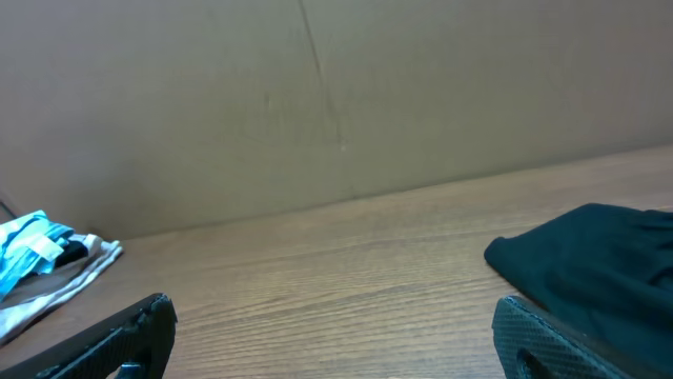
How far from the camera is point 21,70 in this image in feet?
2.019

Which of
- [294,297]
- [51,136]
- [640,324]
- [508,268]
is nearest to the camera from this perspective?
[640,324]

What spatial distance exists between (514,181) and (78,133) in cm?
81.3

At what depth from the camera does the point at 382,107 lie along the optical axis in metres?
0.562

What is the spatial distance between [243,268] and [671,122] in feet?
2.271

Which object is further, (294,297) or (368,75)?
(368,75)

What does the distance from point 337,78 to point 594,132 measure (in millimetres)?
417

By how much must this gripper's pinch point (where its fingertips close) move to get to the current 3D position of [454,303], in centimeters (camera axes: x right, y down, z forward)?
(12.7, 8.6, 26.1)

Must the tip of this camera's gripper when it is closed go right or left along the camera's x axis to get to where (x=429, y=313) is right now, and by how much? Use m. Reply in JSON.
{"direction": "right", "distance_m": 0.100}

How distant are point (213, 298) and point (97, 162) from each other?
43.7cm

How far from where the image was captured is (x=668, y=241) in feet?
1.043

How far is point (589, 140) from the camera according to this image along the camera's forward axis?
1.779ft

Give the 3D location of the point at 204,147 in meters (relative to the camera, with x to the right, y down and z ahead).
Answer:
(-0.243, -0.076, 0.644)

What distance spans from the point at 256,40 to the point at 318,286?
0.383m

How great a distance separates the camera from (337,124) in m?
0.586

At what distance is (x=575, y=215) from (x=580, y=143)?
19.8 cm

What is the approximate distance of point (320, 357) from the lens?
34.2 centimetres

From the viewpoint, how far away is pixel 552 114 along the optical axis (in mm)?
531

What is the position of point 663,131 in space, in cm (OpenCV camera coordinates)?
(50.7, -8.7, 52.0)

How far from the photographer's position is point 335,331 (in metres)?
0.368

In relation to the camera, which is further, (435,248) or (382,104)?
(382,104)

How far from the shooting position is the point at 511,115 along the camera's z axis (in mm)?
541

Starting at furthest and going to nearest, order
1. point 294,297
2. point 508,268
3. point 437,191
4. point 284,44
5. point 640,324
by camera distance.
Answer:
point 437,191, point 284,44, point 294,297, point 508,268, point 640,324

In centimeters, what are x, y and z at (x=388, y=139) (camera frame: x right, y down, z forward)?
(9.5, -8.3, 58.8)

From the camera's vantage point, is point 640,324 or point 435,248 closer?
point 640,324

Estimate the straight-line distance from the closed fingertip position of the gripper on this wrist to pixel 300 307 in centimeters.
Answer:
34.5

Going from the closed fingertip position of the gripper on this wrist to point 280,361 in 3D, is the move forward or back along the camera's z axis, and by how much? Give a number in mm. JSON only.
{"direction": "forward", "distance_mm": 257}
